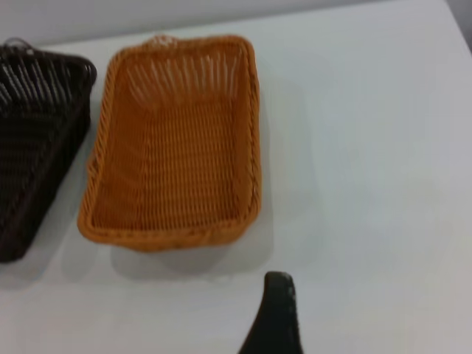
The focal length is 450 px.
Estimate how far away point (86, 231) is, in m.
0.46
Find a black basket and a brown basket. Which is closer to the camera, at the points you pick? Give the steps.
Black basket: pixel (45, 85), depth ≈ 66.8 cm
Brown basket: pixel (174, 184), depth ≈ 58.5 cm
Compare the depths: 58.5 < 66.8
Answer: brown basket
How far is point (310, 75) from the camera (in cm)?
67.1
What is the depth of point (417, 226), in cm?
51.5
